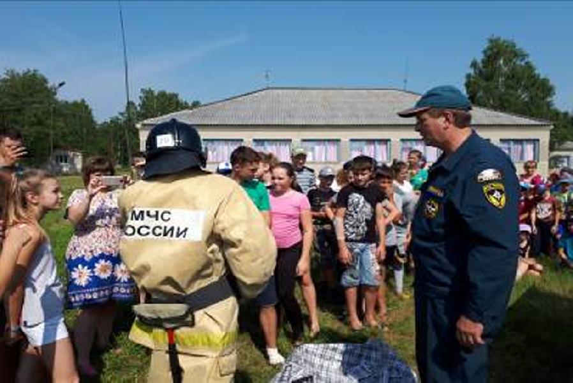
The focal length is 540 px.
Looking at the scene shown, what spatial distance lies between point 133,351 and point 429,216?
3.57 meters

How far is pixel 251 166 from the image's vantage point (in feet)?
16.1

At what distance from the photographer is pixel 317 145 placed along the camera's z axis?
106 ft

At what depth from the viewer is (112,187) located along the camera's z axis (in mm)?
4902

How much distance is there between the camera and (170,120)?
285 centimetres

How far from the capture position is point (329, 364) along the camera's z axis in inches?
158

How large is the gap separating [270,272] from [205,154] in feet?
2.37

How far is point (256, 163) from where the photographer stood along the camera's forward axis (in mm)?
4988

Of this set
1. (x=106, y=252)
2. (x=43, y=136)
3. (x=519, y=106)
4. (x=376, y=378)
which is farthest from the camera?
(x=43, y=136)

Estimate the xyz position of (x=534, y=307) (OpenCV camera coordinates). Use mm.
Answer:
(2901, 1363, 6340)

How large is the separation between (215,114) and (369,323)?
27.9 metres

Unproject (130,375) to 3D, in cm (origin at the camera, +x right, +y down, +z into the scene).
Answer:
(-138, 163, 481)

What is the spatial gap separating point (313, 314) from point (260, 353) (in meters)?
0.75

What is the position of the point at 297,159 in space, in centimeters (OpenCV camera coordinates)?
(16, -48, 818)

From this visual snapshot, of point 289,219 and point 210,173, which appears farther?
point 289,219

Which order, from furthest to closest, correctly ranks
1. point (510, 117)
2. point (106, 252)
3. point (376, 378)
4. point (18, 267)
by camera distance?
point (510, 117), point (106, 252), point (376, 378), point (18, 267)

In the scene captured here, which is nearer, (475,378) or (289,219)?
(475,378)

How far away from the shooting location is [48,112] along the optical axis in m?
79.1

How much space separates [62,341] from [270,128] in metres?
28.7

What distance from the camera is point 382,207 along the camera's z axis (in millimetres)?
5984

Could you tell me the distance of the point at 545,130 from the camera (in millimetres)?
33188

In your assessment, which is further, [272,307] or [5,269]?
[272,307]

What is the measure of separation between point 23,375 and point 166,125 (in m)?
2.07
